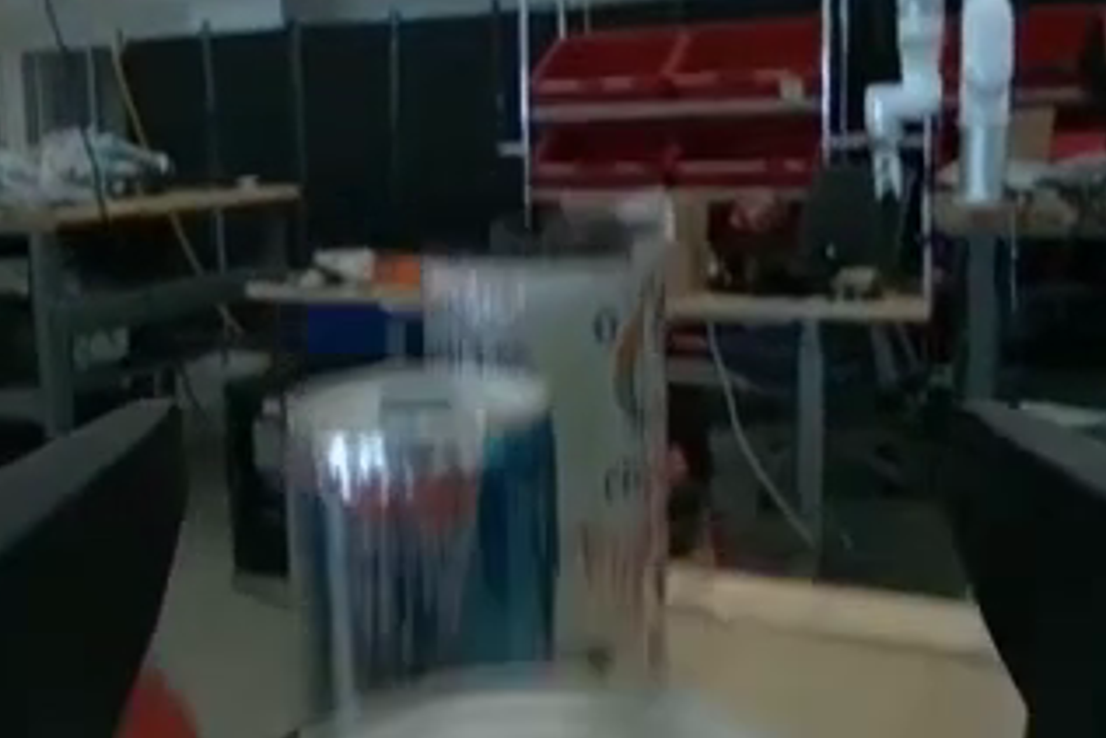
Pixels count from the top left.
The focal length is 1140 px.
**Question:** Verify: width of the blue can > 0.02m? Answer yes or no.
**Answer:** yes

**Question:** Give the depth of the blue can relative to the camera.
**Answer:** approximately 0.20m

